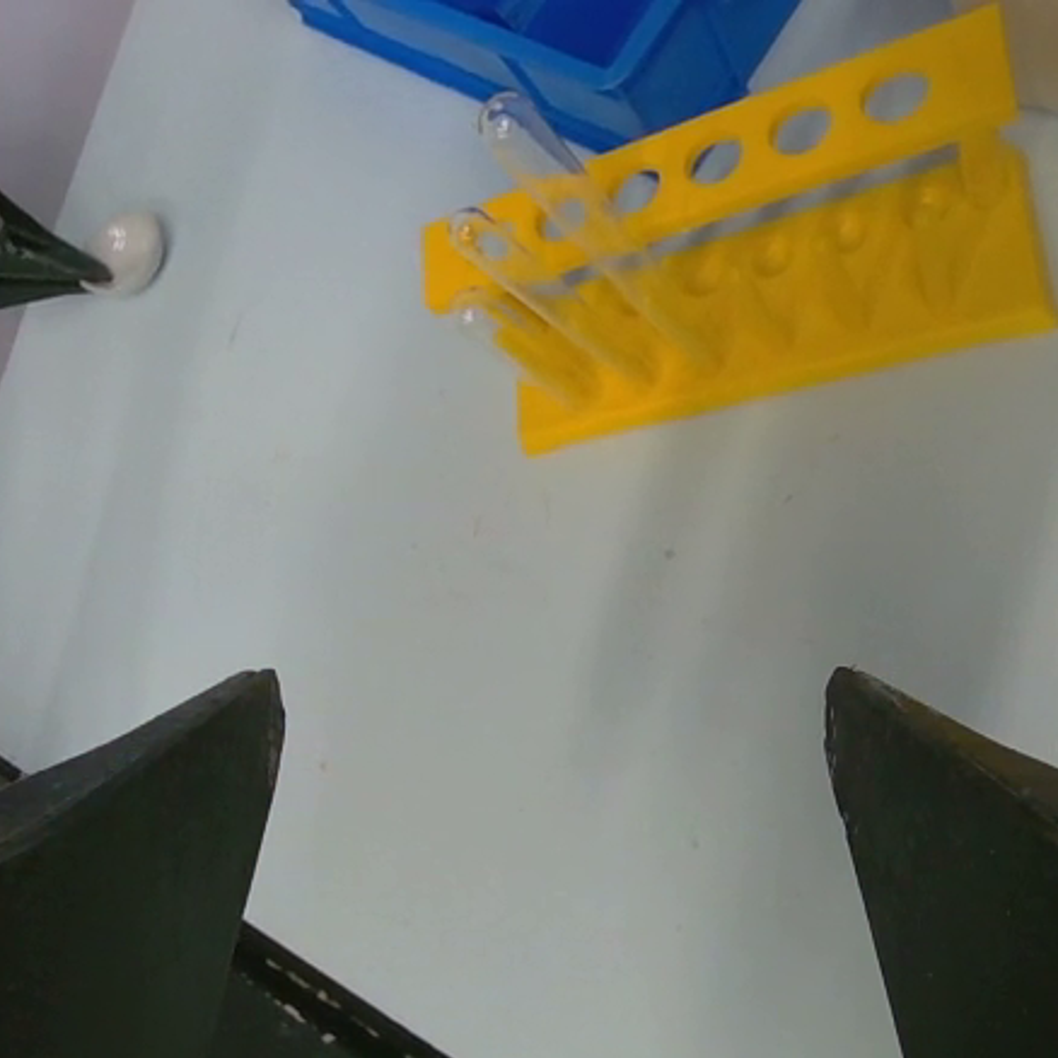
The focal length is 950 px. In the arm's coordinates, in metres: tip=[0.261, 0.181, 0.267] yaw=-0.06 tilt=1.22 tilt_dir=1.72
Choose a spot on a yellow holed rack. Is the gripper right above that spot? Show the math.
Yellow holed rack: at (923, 264)
Going straight down, the gripper lands at: (881, 785)
Gap right in the image ≈ 0.042 m
Gap up in the image ≈ 0.199 m
Image right, in the arm's axes = (cos(yaw), sin(yaw)) = (cos(-0.06), sin(-0.06)) = (0.998, -0.060)
Image up, in the arm's axes = (-sin(yaw), cos(yaw)) = (0.060, 0.998)
Move = gap right × image right + gap up × image up = 0.042 × (0.998, -0.060) + 0.199 × (0.060, 0.998) = (0.054, 0.196) m
Goal = tip + move = (0.261, 0.181) + (0.054, 0.196) = (0.315, 0.377) m
Distance to move = √(0.054² + 0.196²) = 0.203 m
Lined up (within 0.02 m)? 0.203 ≥ 0.02, so no
